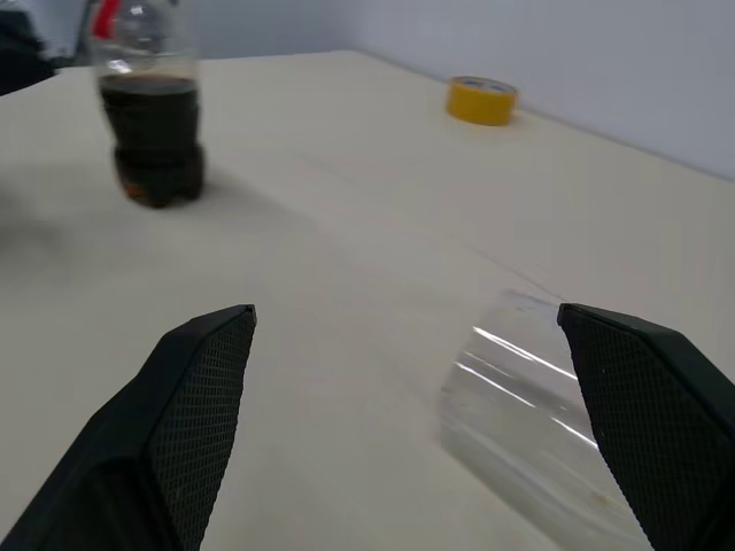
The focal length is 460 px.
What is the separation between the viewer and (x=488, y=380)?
22.0cm

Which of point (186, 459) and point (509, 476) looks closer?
point (186, 459)

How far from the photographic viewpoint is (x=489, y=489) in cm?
17.8

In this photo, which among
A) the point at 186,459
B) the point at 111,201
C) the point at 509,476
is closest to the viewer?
the point at 186,459

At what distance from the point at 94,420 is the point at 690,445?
82 millimetres

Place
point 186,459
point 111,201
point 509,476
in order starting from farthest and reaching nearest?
point 111,201 → point 509,476 → point 186,459

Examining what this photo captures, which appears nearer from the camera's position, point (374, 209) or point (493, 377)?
point (493, 377)

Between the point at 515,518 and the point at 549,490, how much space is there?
0.066 feet

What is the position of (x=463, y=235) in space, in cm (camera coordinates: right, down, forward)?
(7.4, -3.0, 33.3)

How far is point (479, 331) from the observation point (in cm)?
24.8

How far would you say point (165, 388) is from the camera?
0.064m

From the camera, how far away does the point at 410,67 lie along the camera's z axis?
0.756 m

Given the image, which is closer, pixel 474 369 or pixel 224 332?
pixel 224 332

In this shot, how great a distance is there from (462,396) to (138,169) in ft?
0.828

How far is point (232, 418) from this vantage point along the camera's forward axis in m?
0.086

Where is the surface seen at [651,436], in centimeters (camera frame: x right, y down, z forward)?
(4.6, 2.5, 7.1)

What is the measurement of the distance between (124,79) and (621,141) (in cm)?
56.0

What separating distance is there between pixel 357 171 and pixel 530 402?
25.6 centimetres

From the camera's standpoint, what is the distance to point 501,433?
0.198 m

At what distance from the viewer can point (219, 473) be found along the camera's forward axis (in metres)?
0.078

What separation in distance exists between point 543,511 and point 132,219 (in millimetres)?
283

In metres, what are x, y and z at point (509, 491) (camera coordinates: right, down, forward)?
(0.058, 0.085, 0.178)

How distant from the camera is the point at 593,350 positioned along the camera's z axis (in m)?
0.089
